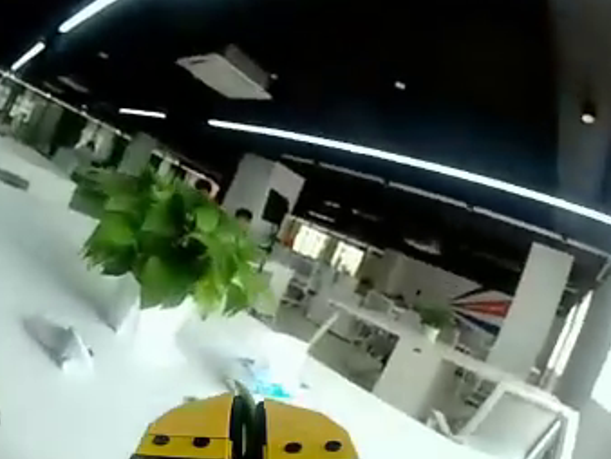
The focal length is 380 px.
The 3D distance between point <443, 376> and point <550, 177> comes to 217cm.
Point <488, 60> lies at roughly 237cm from the camera.
The depth of point <503, 281> is 487cm.
Weighing point <404, 385> against point <8, 253> for camera distance, the nearer is point <8, 253>.
Relative to the camera, point <443, 376> sits at a depth of 303cm.
The real-world distance between point <8, 253> and point <488, 60> is approximately 292cm.
The segment joining point <404, 385> and point <503, 281> has a length of 282cm.
Relative to point <4, 313>, point <550, 177> is further back by 289cm.
